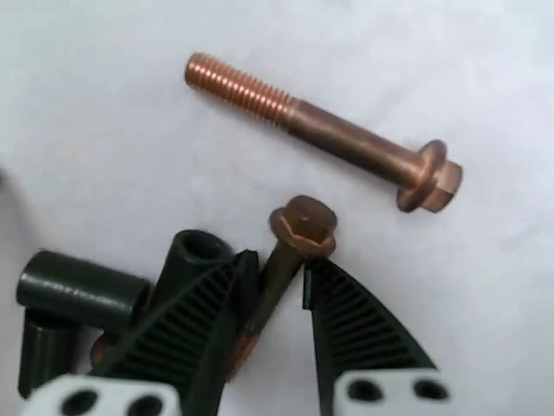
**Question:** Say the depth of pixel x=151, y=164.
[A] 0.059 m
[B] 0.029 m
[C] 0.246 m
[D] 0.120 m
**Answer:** D

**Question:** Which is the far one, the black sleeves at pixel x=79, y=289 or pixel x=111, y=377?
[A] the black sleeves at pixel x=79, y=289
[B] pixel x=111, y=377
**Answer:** A

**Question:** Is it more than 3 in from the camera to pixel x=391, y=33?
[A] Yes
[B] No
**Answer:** A

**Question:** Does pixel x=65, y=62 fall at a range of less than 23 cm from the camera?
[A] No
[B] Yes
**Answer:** B

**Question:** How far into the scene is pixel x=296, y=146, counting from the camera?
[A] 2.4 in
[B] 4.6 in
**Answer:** B

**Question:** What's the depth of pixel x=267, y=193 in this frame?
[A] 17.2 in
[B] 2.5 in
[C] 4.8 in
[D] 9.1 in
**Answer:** C

